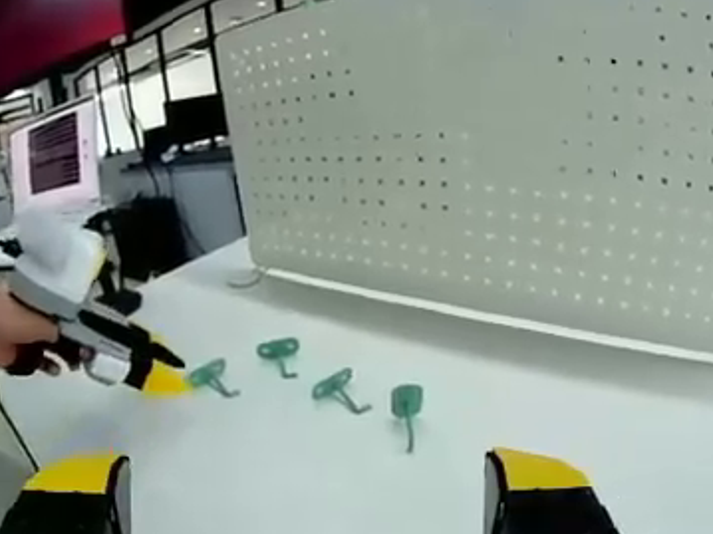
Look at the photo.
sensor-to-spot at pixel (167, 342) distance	47.3 cm
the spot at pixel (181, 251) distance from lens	259.6 cm
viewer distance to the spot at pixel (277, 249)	61.2 cm
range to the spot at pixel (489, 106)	37.3 cm
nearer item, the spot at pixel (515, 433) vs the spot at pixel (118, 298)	the spot at pixel (515, 433)
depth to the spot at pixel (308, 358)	42.9 cm
